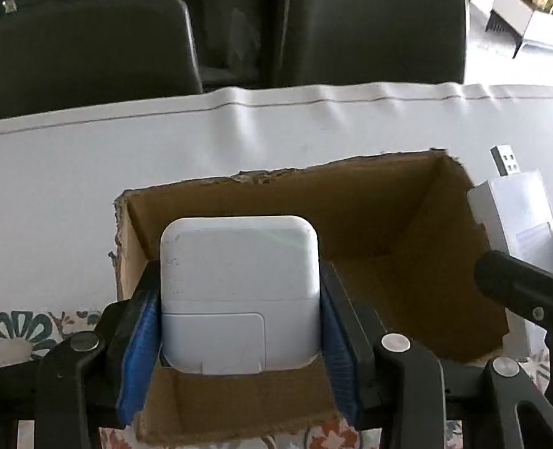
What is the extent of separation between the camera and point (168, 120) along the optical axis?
18.28 inches

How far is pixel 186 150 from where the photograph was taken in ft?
1.44

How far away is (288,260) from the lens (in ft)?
0.33

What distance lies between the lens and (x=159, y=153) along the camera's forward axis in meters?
0.43

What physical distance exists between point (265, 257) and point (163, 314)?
31mm

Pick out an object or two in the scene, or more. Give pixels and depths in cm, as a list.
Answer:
- open cardboard box (400,244): 35.0 cm
- white square power adapter (239,293): 9.8 cm

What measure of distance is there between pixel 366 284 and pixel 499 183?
0.23 meters

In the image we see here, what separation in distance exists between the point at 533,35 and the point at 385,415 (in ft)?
9.01

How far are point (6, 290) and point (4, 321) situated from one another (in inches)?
1.34

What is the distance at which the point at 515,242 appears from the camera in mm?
131

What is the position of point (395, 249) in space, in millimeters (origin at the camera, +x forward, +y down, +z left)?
(358, 26, -114)

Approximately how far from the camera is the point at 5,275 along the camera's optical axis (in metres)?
0.33

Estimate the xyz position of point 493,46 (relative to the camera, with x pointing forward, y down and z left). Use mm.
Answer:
(2110, -1148, -1526)

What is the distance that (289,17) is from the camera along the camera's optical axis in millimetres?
618

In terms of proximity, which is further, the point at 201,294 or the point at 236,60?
the point at 236,60

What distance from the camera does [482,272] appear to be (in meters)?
0.13

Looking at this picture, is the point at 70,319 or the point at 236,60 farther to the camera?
the point at 236,60

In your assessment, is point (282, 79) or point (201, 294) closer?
point (201, 294)
